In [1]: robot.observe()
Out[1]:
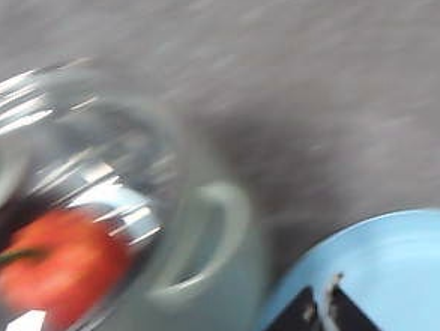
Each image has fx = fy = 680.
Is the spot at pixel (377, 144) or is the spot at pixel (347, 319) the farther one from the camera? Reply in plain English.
The spot at pixel (377, 144) is more distant.

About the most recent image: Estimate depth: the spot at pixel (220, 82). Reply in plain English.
Roughly 25.7 inches from the viewpoint.

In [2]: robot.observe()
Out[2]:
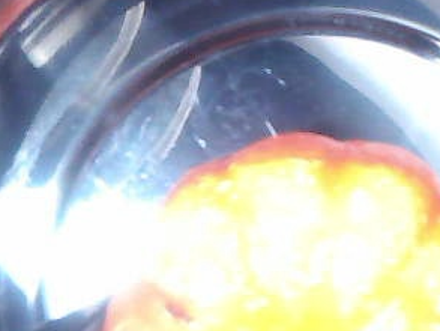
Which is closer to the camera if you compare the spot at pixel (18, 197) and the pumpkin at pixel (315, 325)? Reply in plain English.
The pumpkin at pixel (315, 325) is in front.

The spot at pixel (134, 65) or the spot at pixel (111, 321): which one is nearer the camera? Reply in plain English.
The spot at pixel (111, 321) is the nearer one.

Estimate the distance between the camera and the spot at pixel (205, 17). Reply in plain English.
Somewhere near 6.3 inches.

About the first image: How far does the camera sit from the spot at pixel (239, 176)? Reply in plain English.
Close to 22.0 inches.

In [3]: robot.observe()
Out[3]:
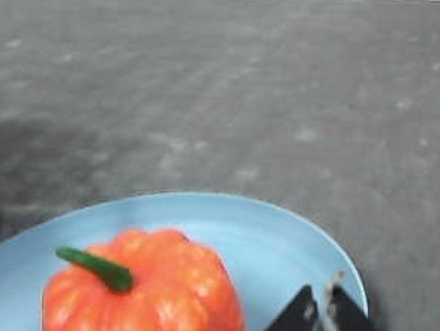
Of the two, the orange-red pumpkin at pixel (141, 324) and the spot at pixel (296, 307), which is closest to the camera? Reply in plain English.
That's the spot at pixel (296, 307).

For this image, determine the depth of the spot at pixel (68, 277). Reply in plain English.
Maybe 11.0 inches.

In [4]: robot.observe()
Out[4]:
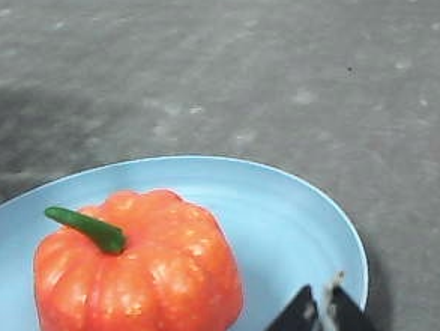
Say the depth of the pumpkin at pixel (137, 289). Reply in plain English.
Around 9.7 inches.

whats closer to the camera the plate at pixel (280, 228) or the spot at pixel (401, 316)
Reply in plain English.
The spot at pixel (401, 316), I think.

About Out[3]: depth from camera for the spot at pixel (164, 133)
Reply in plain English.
Approximately 20.2 inches.

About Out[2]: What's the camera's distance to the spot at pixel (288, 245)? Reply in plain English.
Somewhere near 3.9 inches.

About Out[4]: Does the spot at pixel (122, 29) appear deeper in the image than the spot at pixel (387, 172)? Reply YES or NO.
YES

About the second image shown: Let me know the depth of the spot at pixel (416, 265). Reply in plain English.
3.9 inches.

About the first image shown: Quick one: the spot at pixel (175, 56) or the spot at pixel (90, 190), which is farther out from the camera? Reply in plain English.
The spot at pixel (175, 56) is the farther one.

